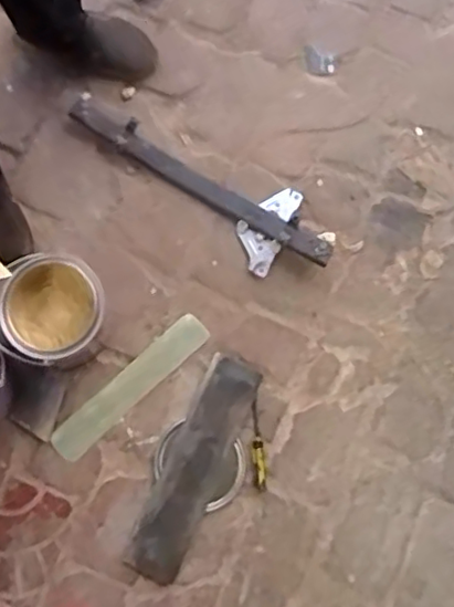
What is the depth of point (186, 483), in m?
1.096
